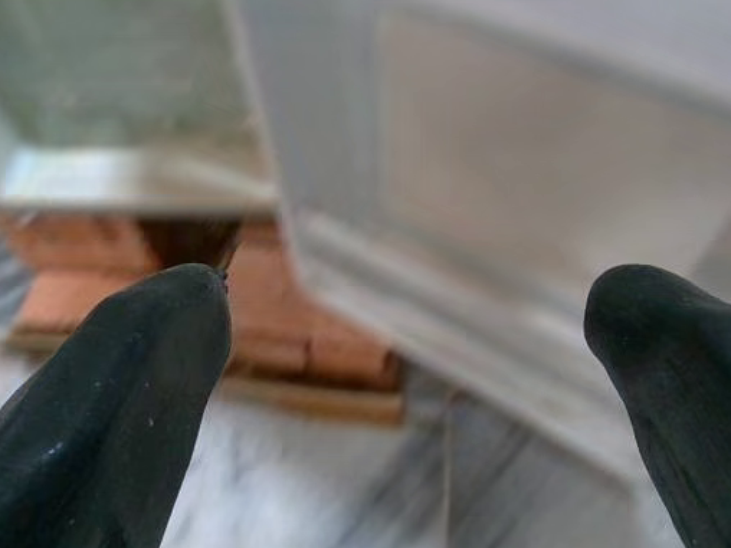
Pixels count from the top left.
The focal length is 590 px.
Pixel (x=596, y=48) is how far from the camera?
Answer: 23.6 cm
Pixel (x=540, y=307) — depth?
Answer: 45.2 cm
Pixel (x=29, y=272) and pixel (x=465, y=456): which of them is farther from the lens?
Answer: pixel (x=29, y=272)
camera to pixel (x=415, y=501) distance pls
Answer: 73.1 cm
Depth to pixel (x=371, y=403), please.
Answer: 75.8 cm
